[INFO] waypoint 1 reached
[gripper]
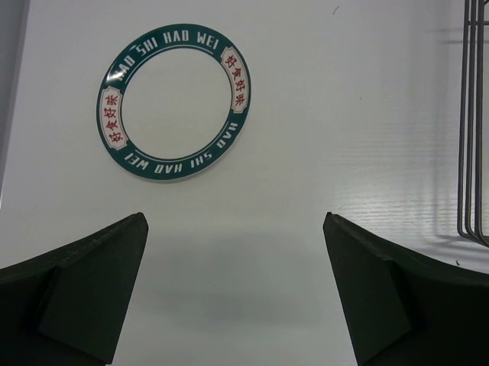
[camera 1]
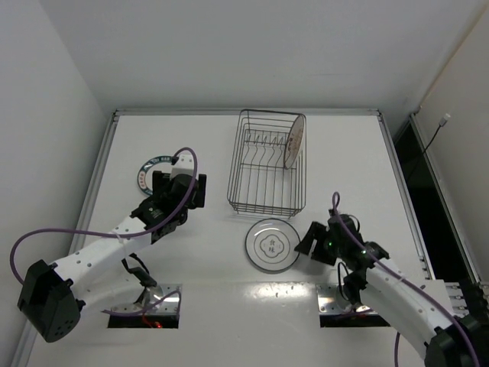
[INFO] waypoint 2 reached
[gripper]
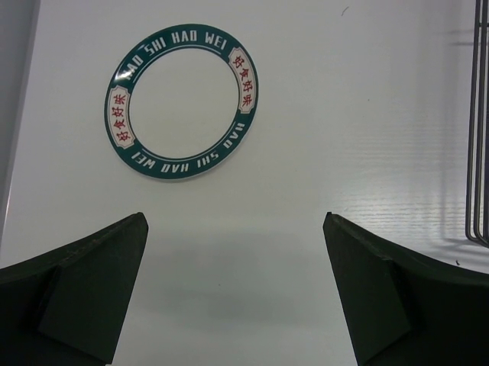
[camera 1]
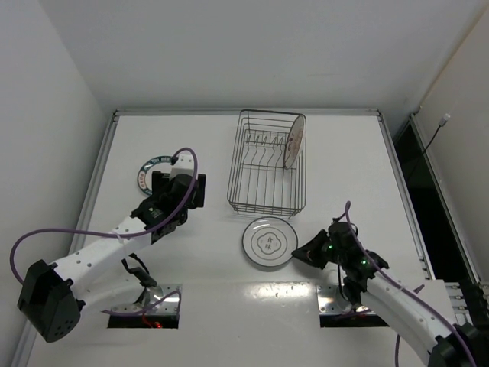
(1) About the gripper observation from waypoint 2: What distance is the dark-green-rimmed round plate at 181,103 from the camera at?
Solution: approximately 13.4 inches
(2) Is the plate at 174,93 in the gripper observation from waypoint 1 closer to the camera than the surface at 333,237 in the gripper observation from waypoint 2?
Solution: no
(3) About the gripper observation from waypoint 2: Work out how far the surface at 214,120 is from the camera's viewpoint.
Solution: approximately 12.9 inches
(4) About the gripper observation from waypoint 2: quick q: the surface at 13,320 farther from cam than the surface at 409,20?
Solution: no
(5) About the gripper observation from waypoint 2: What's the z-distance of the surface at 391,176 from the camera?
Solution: approximately 11.1 inches
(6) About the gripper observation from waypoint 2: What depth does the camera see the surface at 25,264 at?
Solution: approximately 3.4 inches
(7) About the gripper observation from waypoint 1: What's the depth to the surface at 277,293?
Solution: approximately 11.2 inches
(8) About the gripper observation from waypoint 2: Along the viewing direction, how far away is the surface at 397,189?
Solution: approximately 11.0 inches
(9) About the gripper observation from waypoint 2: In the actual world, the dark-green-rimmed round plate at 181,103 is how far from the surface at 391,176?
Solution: approximately 9.3 inches
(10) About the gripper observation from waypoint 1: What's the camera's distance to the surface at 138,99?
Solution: approximately 13.8 inches
